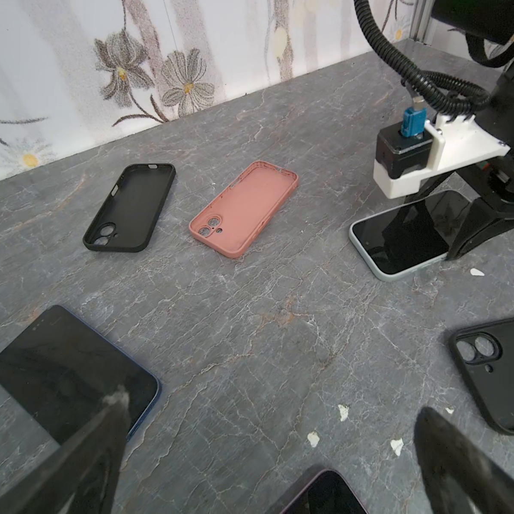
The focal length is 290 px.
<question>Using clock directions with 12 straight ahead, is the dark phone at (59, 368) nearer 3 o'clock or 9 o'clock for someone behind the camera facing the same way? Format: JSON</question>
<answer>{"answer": "9 o'clock"}</answer>
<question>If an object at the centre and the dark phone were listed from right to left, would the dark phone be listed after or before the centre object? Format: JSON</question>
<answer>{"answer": "after"}</answer>
